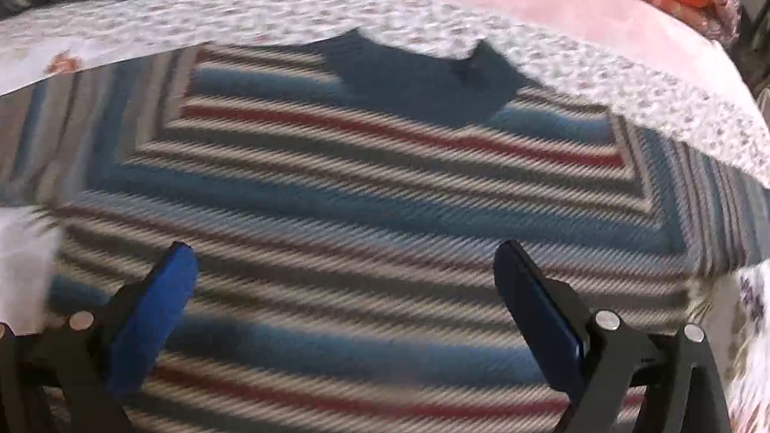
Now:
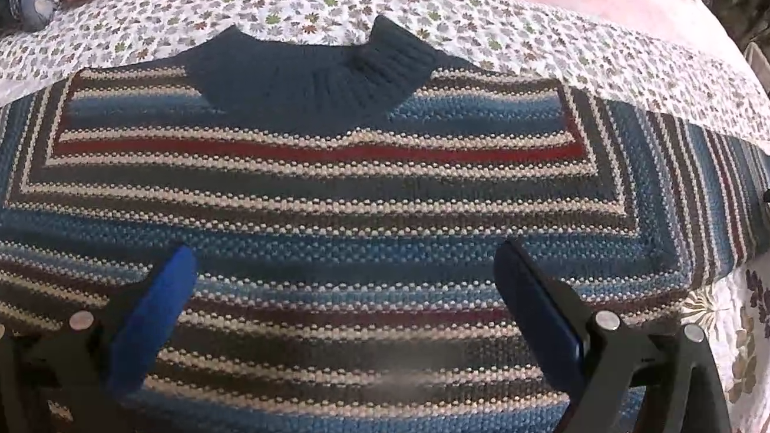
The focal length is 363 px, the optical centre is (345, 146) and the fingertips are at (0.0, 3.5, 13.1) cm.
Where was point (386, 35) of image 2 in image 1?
[485, 55]
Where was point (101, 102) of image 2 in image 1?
[232, 74]
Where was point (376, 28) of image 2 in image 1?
[477, 49]
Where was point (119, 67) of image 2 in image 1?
[249, 46]
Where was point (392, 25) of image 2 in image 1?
[491, 48]
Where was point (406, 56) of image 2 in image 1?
[499, 74]
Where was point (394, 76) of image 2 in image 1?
[490, 88]
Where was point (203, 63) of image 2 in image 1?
[334, 56]
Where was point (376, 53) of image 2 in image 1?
[477, 68]
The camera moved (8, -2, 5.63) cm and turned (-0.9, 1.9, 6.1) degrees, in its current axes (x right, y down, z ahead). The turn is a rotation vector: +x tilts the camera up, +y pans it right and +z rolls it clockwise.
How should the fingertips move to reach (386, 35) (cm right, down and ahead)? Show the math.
Match in image 1: (485, 55)
Lens distortion: too large to triangulate
Estimated depth ~ 25.8 cm
Right of the camera ~ 3.0 cm
Down from the camera ~ -8.2 cm
Offset = (right, down, depth) - fingertips = (3.0, -8.2, 25.8) - (0.0, 3.5, 13.1) = (3.0, -11.7, 12.7) cm
Between the fingers? no
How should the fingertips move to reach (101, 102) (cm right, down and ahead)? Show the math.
Match in image 1: (232, 74)
Lens distortion: too large to triangulate
Estimated depth ~ 24.1 cm
Right of the camera ~ -19.6 cm
Down from the camera ~ -3.5 cm
Offset = (right, down, depth) - fingertips = (-19.6, -3.5, 24.1) - (0.0, 3.5, 13.1) = (-19.6, -7.0, 11.0) cm
Between the fingers? no
